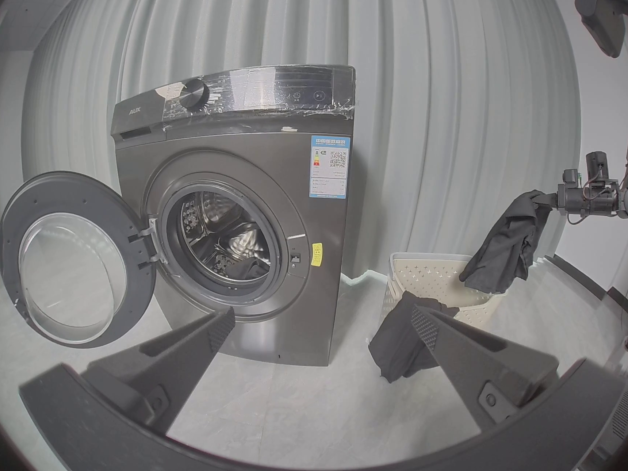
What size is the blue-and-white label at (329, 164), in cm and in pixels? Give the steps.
Real span ≈ 10.9 cm
Edge pixels: (328, 197), (330, 136)
Apparent span = √((330 - 328)² + (197 - 136)²) = 61 px
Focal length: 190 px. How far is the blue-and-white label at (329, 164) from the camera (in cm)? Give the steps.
Depth = focal length × real span / apparent span = 190 × 10.9 / 61 = 34.0 cm
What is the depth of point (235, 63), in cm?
67.6
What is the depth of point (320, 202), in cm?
35.0
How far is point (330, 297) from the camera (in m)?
0.425
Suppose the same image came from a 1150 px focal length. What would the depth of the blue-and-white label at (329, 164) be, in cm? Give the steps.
Depth = focal length × real span / apparent span = 1150 × 10.9 / 61 = 205.5 cm
